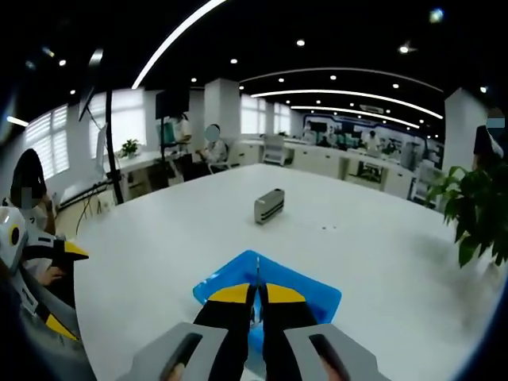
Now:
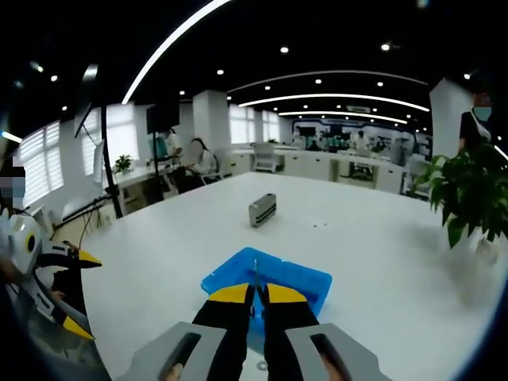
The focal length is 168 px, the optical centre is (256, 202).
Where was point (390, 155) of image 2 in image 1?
[401, 158]
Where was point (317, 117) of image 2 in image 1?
[329, 114]
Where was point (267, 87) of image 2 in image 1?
[281, 79]
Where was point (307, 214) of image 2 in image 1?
[316, 214]
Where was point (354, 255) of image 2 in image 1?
[362, 265]
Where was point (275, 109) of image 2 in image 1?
[288, 102]
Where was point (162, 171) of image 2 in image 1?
[168, 157]
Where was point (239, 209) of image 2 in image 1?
[244, 203]
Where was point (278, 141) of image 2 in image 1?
[288, 134]
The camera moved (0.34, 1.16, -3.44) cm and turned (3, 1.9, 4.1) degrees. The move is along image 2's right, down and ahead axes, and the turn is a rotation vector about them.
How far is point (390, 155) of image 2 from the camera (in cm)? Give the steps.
Same point in image 1: (401, 158)
Lens distortion: too large to triangulate
Depth by eye: about 226.5 cm
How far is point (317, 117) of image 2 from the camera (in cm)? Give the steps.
Same point in image 1: (329, 114)
Lens distortion: too large to triangulate
Depth by eye: about 512.7 cm
